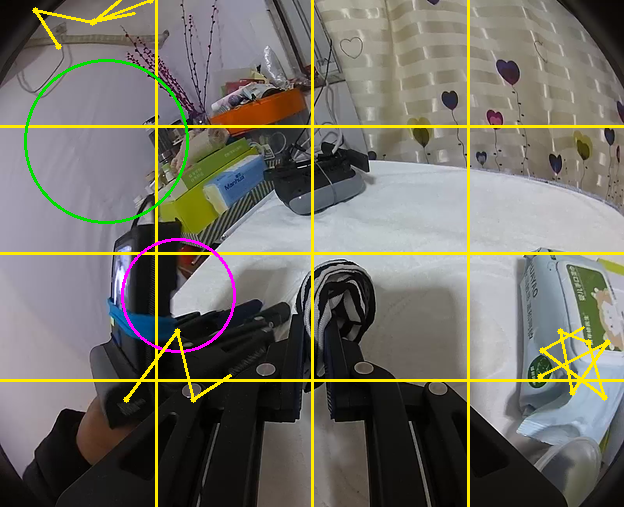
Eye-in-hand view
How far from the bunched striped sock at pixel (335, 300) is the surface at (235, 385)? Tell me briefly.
Best guess: 6.5 cm.
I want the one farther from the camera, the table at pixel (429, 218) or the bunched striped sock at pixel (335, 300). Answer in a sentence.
My answer is the table.
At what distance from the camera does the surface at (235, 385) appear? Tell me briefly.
6.8 cm from the camera.
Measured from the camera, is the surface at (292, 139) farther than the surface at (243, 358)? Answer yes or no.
yes
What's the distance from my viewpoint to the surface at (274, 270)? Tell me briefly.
Roughly 30.1 cm.
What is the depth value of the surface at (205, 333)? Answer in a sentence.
Its depth is about 19.4 cm.
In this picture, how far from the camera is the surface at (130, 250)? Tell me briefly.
9.9 cm.
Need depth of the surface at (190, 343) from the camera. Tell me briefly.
Approximately 13.3 cm.
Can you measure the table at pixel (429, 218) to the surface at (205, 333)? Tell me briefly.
Straight line: 29.0 cm.
